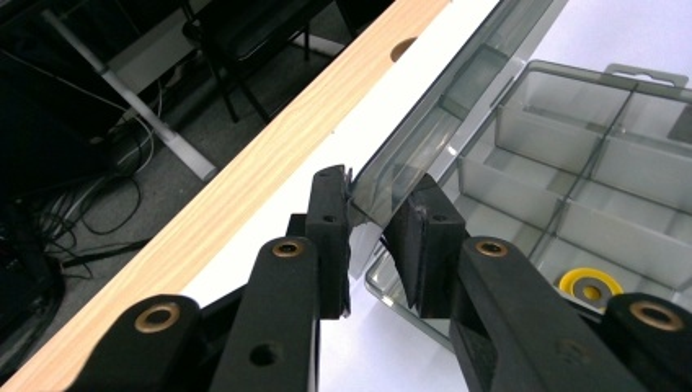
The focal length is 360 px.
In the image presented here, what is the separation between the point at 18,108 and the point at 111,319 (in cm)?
124.6

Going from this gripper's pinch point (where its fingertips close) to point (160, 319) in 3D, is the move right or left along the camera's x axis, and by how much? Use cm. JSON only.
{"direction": "left", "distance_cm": 4.2}

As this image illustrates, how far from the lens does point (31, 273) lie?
118.3 cm

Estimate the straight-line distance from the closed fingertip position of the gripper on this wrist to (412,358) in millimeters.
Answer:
135

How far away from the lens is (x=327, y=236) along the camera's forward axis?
0.268 ft

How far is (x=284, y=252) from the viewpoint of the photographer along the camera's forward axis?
0.247 ft

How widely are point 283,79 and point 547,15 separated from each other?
1.565 metres

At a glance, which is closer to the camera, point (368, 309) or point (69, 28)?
point (368, 309)

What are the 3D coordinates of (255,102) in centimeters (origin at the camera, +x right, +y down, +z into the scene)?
(-27.5, -28.5, 107.5)

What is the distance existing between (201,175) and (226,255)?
1.145 m

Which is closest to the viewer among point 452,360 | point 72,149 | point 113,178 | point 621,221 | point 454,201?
point 621,221

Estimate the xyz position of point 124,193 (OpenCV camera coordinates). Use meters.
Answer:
(-0.901, -0.010, 1.437)

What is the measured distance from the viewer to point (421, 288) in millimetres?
88

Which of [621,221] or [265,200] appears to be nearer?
[621,221]

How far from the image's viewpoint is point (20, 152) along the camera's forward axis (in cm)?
125.9

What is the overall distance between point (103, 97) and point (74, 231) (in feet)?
1.810

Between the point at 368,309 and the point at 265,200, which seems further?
the point at 265,200

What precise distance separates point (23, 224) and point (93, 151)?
41.4 centimetres

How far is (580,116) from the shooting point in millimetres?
255

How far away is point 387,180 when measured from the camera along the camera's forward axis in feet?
0.338

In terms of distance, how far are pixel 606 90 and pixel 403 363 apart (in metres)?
0.214

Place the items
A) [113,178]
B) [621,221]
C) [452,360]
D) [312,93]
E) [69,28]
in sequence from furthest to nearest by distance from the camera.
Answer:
[113,178]
[69,28]
[312,93]
[452,360]
[621,221]

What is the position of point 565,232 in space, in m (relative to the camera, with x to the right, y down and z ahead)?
(0.129, 0.022, 0.207)

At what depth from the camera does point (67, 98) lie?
138.8cm

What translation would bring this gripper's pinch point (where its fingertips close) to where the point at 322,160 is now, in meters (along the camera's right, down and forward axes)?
(-0.031, -0.033, 0.202)

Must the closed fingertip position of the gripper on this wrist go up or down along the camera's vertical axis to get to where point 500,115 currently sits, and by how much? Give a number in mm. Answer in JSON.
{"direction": "up", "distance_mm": 57}

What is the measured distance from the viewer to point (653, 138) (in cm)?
23.0
